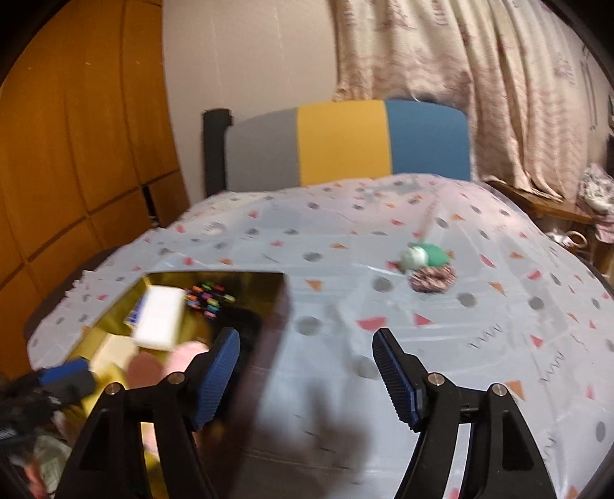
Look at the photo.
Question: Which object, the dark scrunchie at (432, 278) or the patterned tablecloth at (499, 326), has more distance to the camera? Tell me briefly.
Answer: The farther one is the dark scrunchie.

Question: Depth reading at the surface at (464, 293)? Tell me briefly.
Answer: Somewhere near 294 mm.

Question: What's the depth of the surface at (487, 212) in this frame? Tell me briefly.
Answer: That's 459 mm.

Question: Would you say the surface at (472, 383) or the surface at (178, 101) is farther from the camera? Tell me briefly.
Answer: The more distant is the surface at (178, 101).

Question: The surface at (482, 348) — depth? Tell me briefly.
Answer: 213 mm or so.

